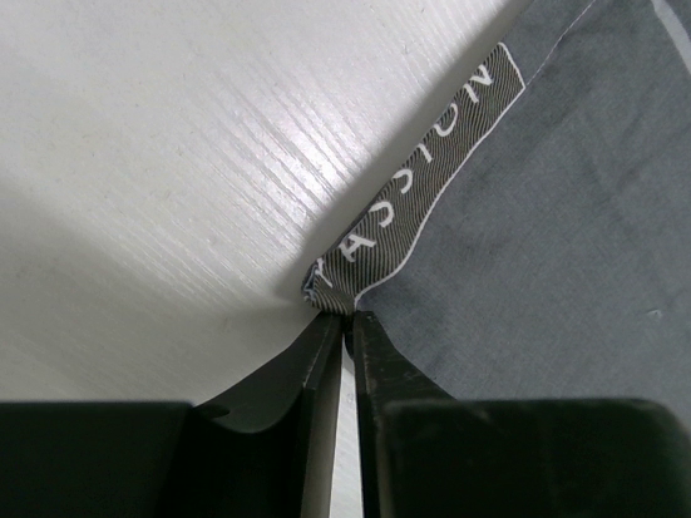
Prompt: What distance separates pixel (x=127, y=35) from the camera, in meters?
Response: 0.117 meters

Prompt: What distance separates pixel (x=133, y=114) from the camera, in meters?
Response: 0.120 meters

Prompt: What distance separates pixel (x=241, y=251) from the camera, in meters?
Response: 0.136 meters

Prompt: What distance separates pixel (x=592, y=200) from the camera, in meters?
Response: 0.182 meters

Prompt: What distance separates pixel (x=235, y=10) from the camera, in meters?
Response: 0.126 meters

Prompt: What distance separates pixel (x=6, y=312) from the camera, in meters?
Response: 0.115 meters

